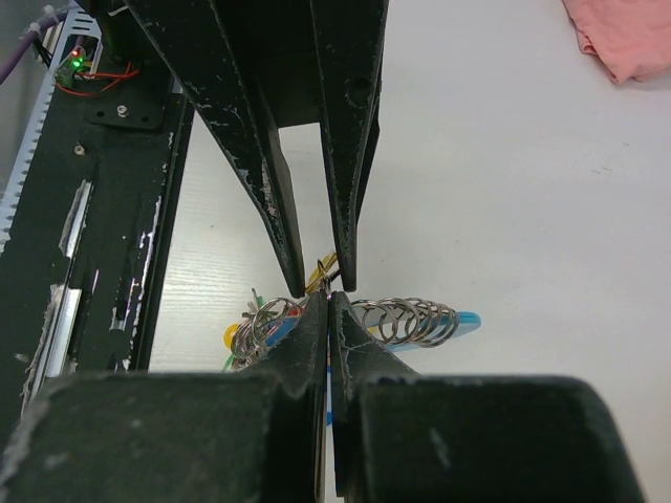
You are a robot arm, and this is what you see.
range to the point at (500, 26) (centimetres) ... 51.4
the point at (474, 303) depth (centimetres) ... 38.1
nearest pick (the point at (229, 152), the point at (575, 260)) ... point at (229, 152)
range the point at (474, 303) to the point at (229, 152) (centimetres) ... 30.9
